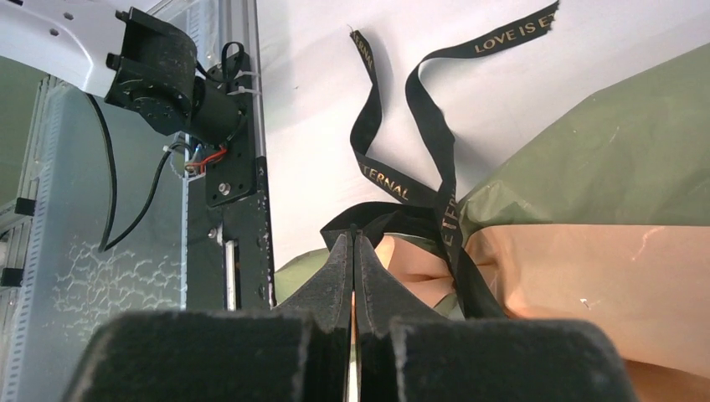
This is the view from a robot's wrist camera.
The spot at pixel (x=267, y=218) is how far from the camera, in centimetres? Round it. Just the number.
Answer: 39
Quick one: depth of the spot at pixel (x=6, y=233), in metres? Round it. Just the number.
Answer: 0.65
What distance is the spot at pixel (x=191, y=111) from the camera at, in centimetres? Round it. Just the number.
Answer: 37
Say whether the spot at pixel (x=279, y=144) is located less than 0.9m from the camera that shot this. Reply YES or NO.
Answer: YES
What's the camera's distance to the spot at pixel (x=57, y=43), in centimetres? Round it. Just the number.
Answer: 27
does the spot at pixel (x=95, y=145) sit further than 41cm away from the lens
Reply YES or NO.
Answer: YES
